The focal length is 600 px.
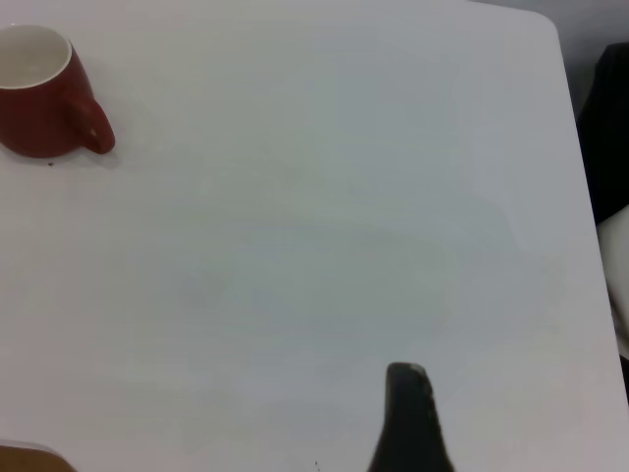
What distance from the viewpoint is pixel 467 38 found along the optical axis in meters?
0.704

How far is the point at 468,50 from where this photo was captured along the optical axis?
2.276 ft

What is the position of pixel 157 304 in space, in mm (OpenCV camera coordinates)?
(-125, 52, 496)

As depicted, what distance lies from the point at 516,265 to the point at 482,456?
0.582 feet

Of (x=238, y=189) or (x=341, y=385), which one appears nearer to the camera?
(x=341, y=385)

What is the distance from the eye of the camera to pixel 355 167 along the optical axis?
59.0 centimetres

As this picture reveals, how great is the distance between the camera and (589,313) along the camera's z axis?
527mm

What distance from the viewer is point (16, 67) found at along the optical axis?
0.533 metres

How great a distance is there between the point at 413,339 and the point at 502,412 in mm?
88

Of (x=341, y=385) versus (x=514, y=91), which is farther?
(x=514, y=91)

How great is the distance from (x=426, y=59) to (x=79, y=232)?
1.369 ft

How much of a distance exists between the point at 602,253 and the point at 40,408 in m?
0.506

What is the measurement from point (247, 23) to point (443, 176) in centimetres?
28.9

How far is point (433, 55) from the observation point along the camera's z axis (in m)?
0.684

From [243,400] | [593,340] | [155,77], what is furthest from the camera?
[155,77]

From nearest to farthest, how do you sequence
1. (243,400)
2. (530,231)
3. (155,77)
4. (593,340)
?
(243,400) < (593,340) < (530,231) < (155,77)

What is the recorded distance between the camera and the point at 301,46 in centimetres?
67.3

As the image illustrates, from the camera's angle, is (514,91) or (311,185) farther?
(514,91)

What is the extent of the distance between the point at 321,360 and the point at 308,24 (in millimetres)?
406

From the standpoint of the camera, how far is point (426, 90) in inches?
25.74

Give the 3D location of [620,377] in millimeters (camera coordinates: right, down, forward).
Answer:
(257, 112, 498)

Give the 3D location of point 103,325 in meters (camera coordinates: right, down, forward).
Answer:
(-0.165, 0.068, 0.482)

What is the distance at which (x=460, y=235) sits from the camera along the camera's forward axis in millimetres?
558
